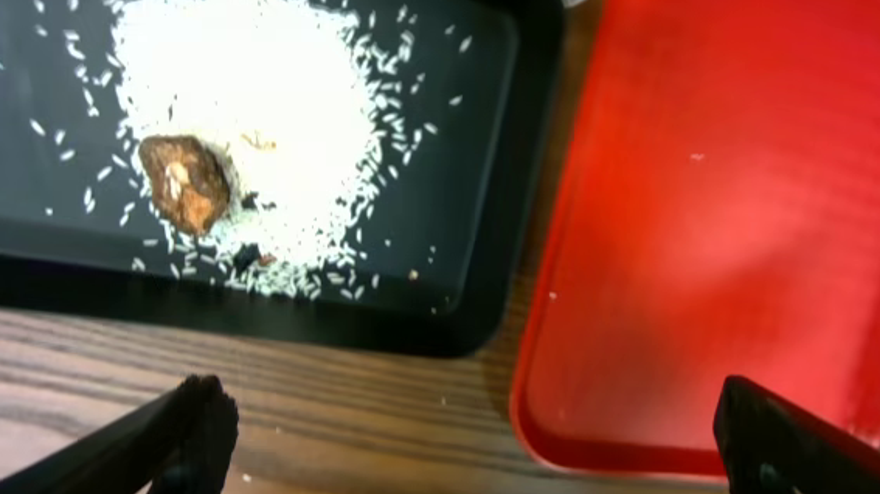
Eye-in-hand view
With the gripper as reference, the black tray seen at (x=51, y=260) sits to the left.
The camera sees the black tray at a depth of 218 mm.
